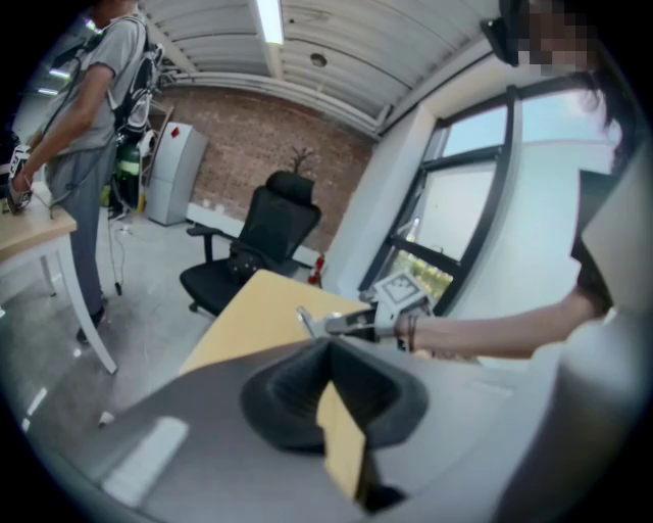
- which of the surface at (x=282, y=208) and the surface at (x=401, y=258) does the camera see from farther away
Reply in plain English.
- The surface at (x=401, y=258) is more distant.
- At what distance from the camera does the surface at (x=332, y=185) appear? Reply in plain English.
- I'd estimate 7.8 feet.
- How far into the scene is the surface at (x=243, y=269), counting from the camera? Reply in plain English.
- Roughly 2.7 feet.
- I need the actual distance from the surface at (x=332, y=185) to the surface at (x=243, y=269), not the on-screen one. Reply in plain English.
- Around 6.9 feet.
